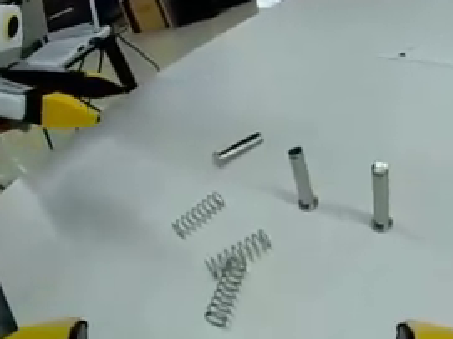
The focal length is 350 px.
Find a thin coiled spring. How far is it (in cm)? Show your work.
Pixel: (211, 204)
Edges: (175, 232), (222, 198)
Span in the image = √((222 - 175)² + (232 - 198)²) = 58 px
True span ≈ 5.6 cm
Distance = focal length · true span / span in the image = 350 · 5.6 / 58 = 33.8 cm
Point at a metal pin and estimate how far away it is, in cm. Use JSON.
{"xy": [308, 201], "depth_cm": 29.3}
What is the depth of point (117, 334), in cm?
25.0
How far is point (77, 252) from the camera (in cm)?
34.6
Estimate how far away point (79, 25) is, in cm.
58.5
